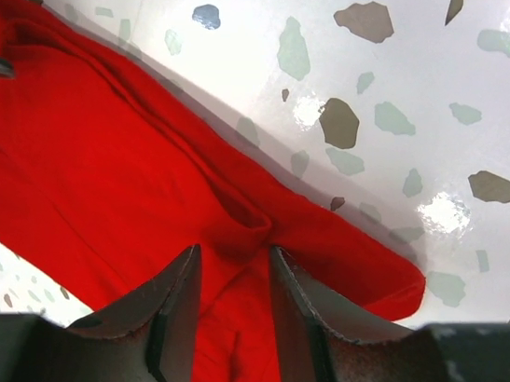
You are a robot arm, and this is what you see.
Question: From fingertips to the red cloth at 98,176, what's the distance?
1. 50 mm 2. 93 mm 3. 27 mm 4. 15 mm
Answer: 2. 93 mm

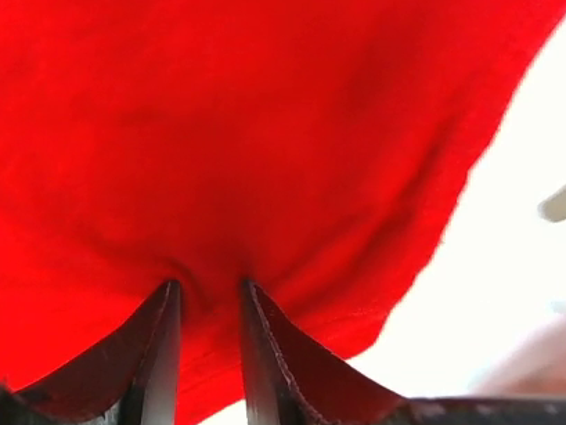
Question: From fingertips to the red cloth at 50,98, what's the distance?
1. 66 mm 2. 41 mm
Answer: 1. 66 mm

